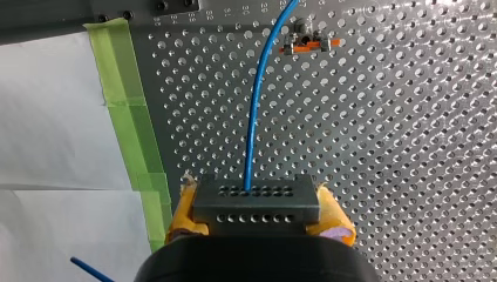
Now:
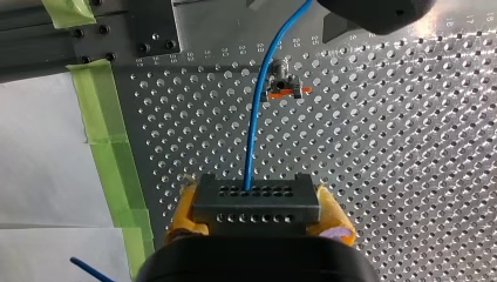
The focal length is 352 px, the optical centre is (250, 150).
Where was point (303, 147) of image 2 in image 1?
[324, 113]
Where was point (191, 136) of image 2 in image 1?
[209, 100]
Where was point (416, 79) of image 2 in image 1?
[448, 41]
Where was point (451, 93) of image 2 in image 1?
[485, 56]
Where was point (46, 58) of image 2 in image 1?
[63, 16]
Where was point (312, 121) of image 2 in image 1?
[335, 85]
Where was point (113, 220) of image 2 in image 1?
[131, 183]
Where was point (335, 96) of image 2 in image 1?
[361, 59]
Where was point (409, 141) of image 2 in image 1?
[436, 108]
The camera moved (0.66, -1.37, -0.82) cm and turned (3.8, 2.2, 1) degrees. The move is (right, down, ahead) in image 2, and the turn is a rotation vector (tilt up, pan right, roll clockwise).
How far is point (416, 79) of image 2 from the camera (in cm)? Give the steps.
Same point in image 1: (448, 41)
Lens distortion: small
Without the rotation = (448, 41) rotated by (-3.8, -2.2, -1) degrees = (426, 65)
Disparity in y = 65 − 79 = -14 px
Pixels from centre = 65 − 150 = -85 px
Depth = (focal length × move down − pixels from centre × move ahead) ÷ disparity = (352 × (-1.37) − (-85) × (-0.82)) ÷ (-14) = (-482.24 − 69.7) ÷ (-14) = -551.94 ÷ (-14) = 39.4 cm
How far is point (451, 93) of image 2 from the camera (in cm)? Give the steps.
Same point in image 1: (485, 56)
Lens distortion: small
Without the rotation = (485, 56) rotated by (-3.8, -2.2, -1) degrees = (461, 79)
Disparity in y = 79 − 93 = -14 px
Pixels from centre = 79 − 150 = -71 px
Depth = (focal length × move down − pixels from centre × move ahead) ÷ disparity = (352 × (-1.37) − (-71) × (-0.82)) ÷ (-14) = (-482.24 − 58.22) ÷ (-14) = -540.46 ÷ (-14) = 38.6 cm
